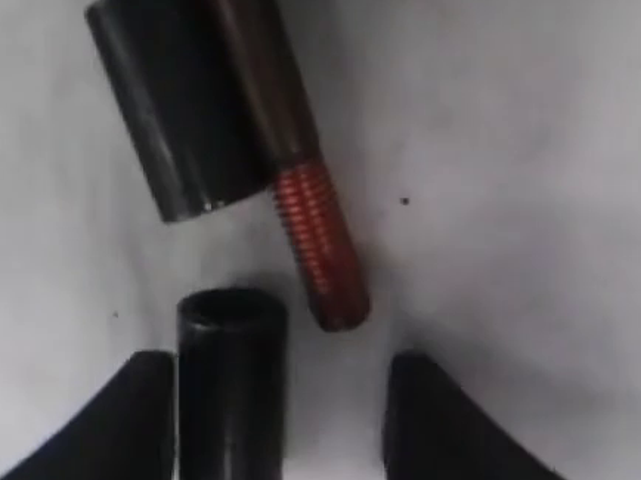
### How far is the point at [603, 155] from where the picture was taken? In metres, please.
0.11 metres

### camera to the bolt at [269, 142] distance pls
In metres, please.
0.11 metres

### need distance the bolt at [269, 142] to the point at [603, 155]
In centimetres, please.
5 centimetres

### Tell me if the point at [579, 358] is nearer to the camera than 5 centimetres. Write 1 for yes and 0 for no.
0

